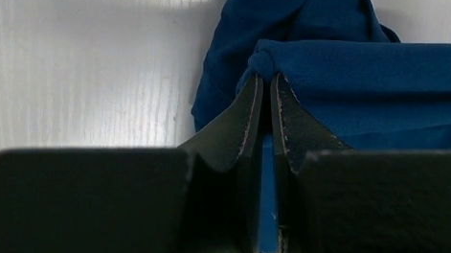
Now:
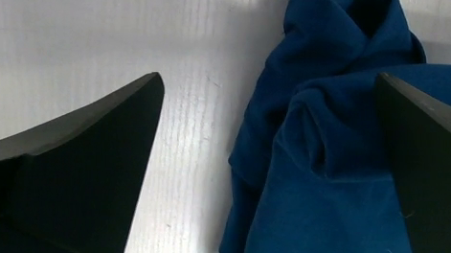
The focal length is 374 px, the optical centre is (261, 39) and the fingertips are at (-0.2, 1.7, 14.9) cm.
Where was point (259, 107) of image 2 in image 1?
[215, 54]
